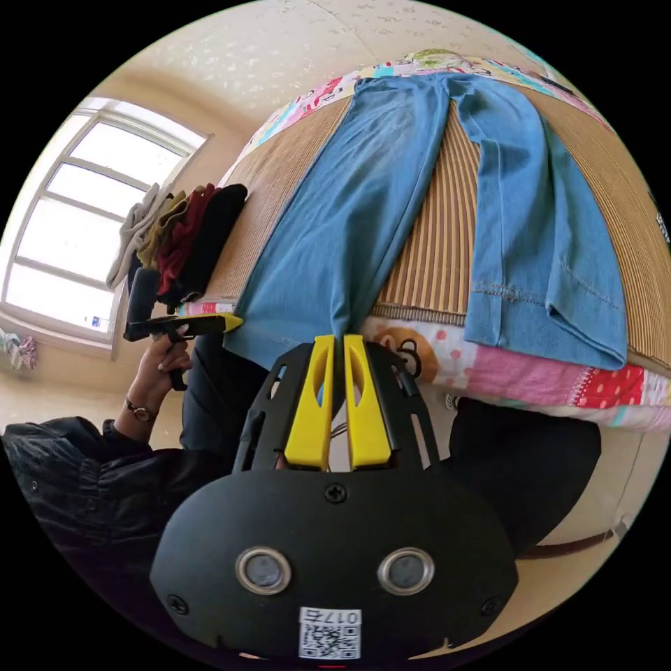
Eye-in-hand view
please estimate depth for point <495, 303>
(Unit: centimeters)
12.6

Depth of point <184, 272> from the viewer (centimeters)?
44.9

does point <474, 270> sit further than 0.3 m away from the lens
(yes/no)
no

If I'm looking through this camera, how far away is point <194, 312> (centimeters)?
50.2

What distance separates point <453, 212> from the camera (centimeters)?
16.0

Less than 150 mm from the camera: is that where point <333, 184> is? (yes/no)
no

